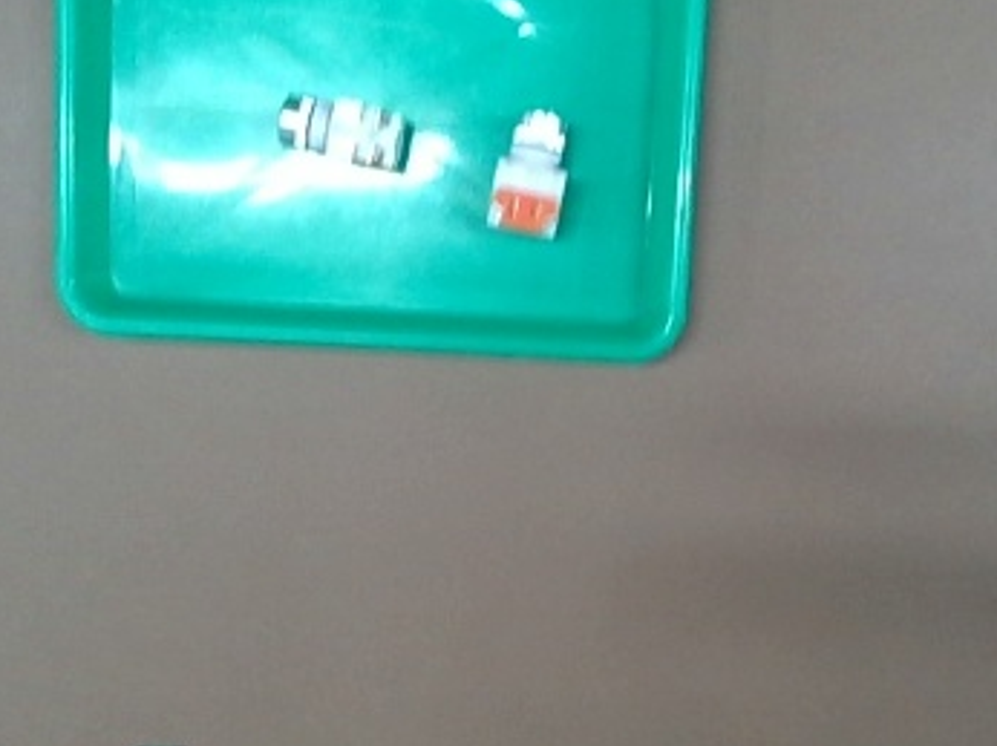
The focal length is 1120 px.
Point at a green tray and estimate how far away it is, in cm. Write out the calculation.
Pixel: (462, 1)
Edge pixels: (63, 86), (696, 119)
Apparent span = √((696 - 63)² + (119 - 86)²) = 634 px
Physical span ≈ 33.4 cm
Distance = focal length · physical span / apparent span = 1120 · 33.4 / 634 = 59.0 cm
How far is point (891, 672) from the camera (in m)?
0.666
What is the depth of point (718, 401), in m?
0.640
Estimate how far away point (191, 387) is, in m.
0.622
